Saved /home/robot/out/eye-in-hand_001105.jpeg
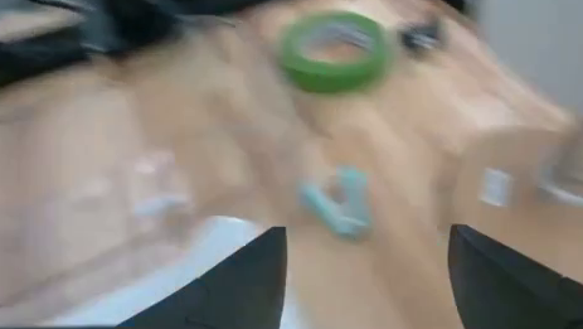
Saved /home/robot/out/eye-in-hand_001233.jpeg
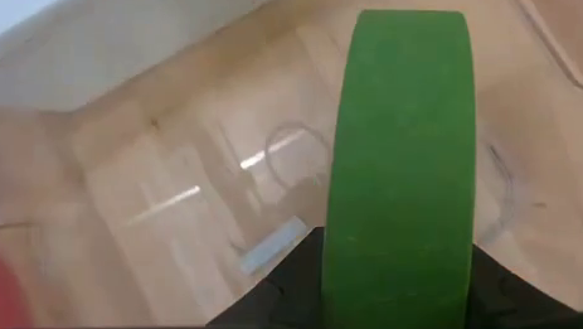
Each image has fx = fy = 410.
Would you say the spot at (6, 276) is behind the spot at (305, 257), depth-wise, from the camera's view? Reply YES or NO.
YES
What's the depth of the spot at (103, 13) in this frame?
Around 145 mm
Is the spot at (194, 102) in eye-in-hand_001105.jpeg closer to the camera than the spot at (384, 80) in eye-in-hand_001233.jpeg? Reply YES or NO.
NO
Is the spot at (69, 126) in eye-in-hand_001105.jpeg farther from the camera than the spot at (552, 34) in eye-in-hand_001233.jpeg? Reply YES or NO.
YES
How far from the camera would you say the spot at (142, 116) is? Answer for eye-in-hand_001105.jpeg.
Around 435 mm
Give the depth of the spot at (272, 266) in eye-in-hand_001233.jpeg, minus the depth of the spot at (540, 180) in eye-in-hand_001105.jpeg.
-61 mm
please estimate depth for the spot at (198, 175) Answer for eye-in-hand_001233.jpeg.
Around 211 mm
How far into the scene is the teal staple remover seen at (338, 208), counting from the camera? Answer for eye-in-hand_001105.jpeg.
Around 322 mm
